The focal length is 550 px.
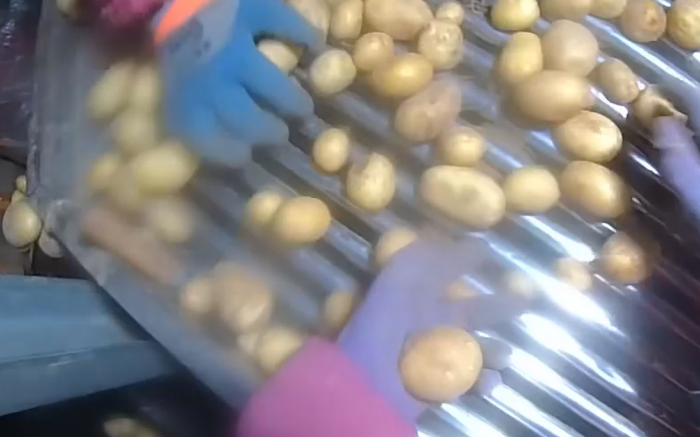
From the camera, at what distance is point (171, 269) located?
1.387 ft

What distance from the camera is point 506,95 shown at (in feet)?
1.324

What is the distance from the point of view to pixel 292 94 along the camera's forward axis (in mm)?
420

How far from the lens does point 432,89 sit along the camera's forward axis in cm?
40.1

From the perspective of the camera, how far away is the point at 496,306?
0.388 metres

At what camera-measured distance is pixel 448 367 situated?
1.022 feet

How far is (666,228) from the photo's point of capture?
37.3cm

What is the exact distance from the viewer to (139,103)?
46.9 cm

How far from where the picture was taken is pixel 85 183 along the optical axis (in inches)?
17.67
